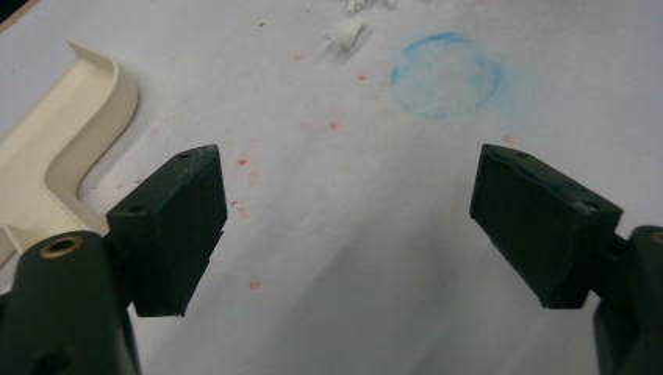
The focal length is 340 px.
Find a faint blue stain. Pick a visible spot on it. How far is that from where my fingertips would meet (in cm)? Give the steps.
Where the fingertips would meet: pixel (346, 173), depth ≈ 10.8 cm
Faint blue stain: pixel (444, 75), depth ≈ 14.9 cm
Ahead = object depth - fingertip depth = 14.9 - 10.8 = 4.1 cm
Right of the fingertips ≈ 4.5 cm
Down from the fingertips ≈ -4.5 cm
Straight-line distance = √(ahead² + right² + down²) = √(4.1² + 4.5² + (-4.5)²) = 7.6 cm
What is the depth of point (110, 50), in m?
0.24
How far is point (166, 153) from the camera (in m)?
0.18
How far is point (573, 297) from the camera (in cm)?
7.3
